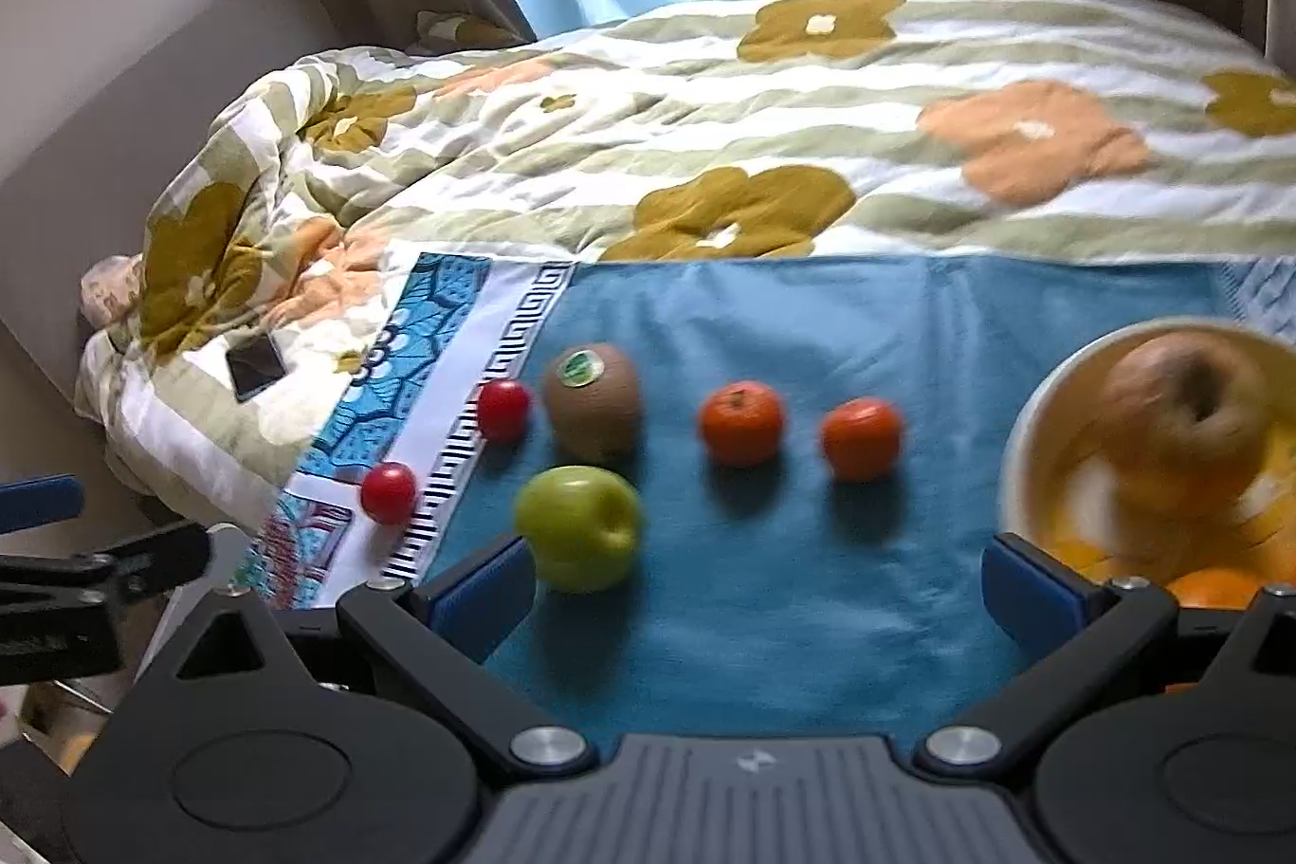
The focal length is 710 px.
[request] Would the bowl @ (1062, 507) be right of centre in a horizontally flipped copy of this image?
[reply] no
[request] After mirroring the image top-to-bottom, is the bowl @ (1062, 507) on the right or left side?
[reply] right
